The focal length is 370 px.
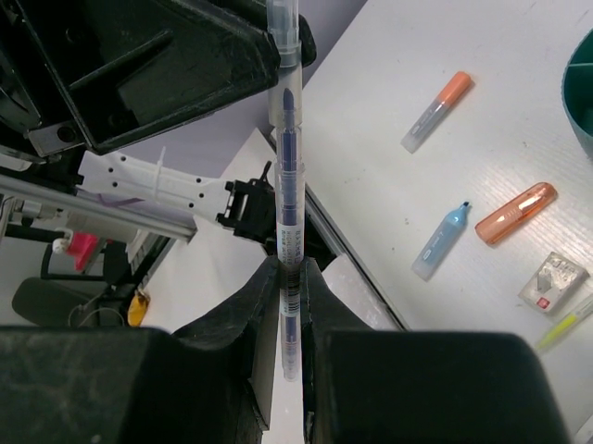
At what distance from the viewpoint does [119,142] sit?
128 mm

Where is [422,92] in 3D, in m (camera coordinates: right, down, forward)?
(0.169, -0.181, 0.517)

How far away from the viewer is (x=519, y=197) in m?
0.379

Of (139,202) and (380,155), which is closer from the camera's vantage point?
(380,155)

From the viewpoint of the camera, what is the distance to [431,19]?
0.545 metres

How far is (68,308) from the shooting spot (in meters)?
2.435

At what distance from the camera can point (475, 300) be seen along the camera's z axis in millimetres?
389

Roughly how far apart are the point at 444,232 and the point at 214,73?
377 mm

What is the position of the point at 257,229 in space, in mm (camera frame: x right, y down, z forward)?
(-66, 15, 507)

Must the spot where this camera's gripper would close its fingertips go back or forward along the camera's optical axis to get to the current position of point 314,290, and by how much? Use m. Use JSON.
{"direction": "back", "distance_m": 0.045}

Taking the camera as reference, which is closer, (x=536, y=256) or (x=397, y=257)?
(x=536, y=256)

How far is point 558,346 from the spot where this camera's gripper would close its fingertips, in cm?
31.2

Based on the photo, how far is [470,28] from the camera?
1.616 ft

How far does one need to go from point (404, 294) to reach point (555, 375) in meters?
0.169

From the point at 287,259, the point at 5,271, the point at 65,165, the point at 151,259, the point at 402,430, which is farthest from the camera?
the point at 5,271

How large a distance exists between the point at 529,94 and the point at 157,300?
0.866 metres

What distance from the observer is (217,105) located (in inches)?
4.20

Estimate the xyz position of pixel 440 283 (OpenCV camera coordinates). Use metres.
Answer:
(0.158, 0.075, 0.421)

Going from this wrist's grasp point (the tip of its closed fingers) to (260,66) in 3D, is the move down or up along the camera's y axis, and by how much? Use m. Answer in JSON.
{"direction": "up", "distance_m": 0.059}

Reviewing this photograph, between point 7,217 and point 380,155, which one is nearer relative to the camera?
point 380,155

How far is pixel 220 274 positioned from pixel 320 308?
0.679 meters

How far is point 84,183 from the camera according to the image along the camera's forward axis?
0.466 m

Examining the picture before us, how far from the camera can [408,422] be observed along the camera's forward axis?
0.094 ft

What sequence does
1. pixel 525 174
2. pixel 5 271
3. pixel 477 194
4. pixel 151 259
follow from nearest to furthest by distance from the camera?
1. pixel 525 174
2. pixel 477 194
3. pixel 151 259
4. pixel 5 271

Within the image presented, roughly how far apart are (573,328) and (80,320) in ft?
9.081

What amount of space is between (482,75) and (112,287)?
2864 millimetres

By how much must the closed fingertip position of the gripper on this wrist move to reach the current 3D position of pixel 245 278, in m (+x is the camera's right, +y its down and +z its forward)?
(-0.105, 0.092, 0.529)
